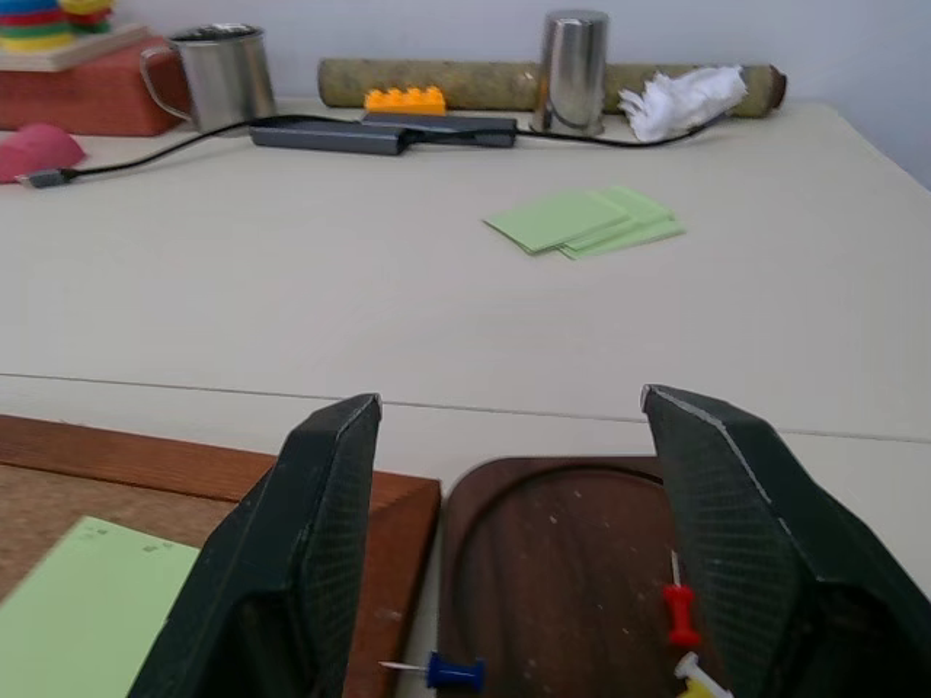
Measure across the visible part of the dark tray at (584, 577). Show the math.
Physical span ≈ 6.1 cm
Opposite edges: (441, 577), (671, 577)
Span in pixels = 671 - 441 = 230 px
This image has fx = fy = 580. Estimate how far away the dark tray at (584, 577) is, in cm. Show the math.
Depth = focal length · physical span / span in pixels = 580 · 6.1 / 230 = 15.4 cm
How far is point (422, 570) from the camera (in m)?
0.156
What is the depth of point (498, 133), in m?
0.462
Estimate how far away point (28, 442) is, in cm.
19.2
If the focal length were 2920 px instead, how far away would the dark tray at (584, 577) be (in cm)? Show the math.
Depth = focal length · physical span / span in pixels = 2920 · 6.1 / 230 = 77.4 cm
